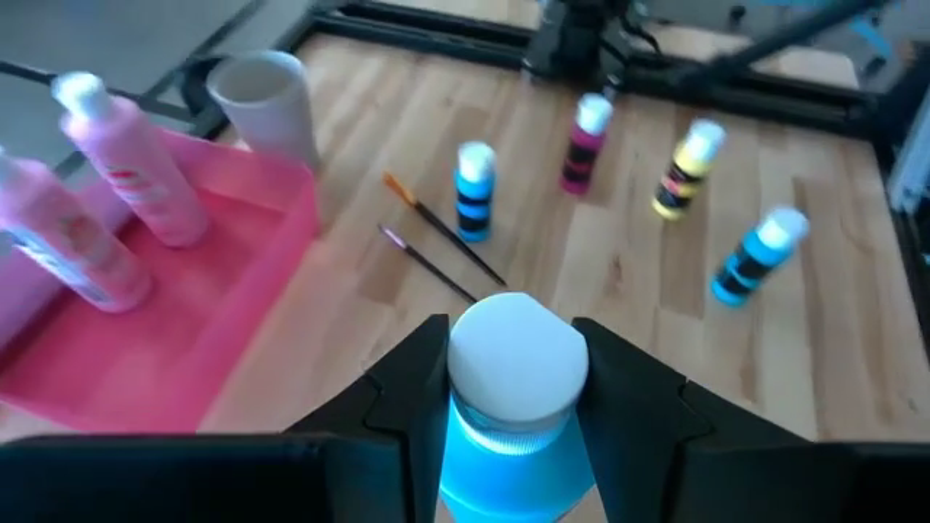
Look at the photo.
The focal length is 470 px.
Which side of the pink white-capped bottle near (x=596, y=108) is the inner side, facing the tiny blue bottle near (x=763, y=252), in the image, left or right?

right

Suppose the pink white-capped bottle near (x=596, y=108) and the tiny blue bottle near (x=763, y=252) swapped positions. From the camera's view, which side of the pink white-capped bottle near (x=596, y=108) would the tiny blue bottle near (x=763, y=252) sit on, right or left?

left

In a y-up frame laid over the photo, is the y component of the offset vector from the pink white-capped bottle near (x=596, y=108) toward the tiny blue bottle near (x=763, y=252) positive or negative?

negative

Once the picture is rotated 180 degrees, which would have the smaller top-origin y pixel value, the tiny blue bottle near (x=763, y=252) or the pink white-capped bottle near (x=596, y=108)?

the tiny blue bottle

